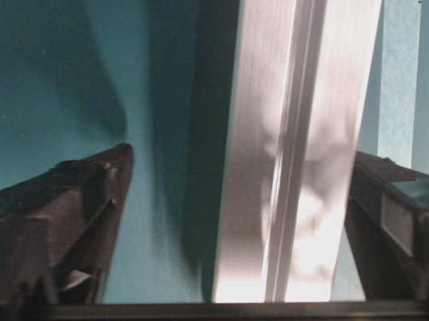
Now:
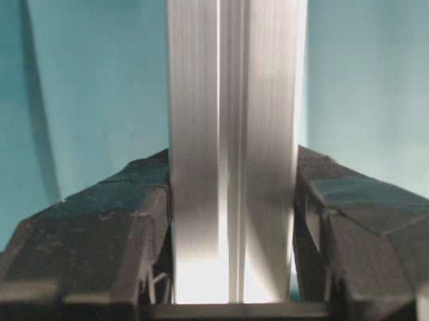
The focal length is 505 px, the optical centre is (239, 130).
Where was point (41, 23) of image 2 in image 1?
out of view
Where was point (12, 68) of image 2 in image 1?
out of view
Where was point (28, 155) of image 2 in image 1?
out of view
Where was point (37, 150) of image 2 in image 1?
out of view
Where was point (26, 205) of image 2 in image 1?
out of view
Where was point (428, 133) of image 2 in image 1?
out of view
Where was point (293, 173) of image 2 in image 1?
moved
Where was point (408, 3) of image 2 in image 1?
out of view
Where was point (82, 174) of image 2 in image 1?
out of view
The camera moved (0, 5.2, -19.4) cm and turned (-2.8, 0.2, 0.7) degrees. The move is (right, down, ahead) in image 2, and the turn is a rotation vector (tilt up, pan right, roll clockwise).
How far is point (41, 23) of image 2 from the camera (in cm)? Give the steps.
In image 1: out of view, so can't triangulate
Depth ≈ 37.0 cm
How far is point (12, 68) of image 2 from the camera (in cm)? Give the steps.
In image 1: out of view, so can't triangulate
Depth ≈ 38.1 cm
